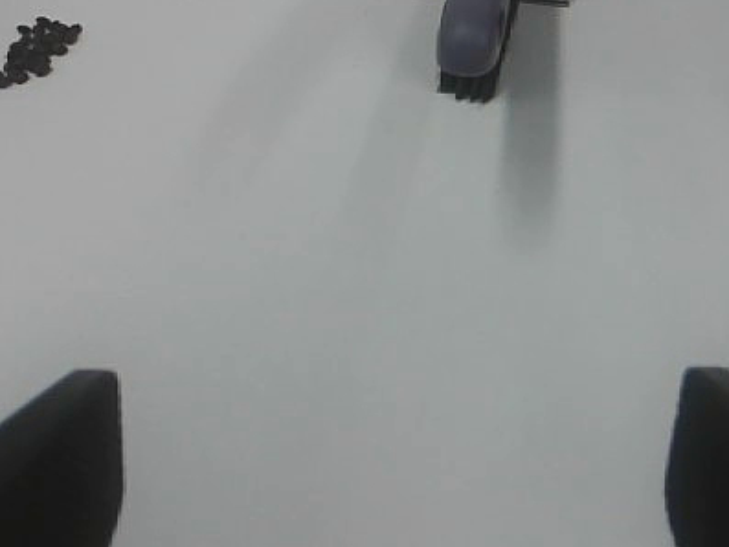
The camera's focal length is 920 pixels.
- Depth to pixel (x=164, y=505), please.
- 39.1 centimeters
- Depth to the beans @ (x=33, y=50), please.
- 58.6 centimeters
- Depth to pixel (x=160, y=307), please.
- 45.5 centimeters
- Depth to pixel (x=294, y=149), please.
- 52.7 centimeters
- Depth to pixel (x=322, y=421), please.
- 41.4 centimeters
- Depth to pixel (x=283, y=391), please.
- 42.4 centimeters
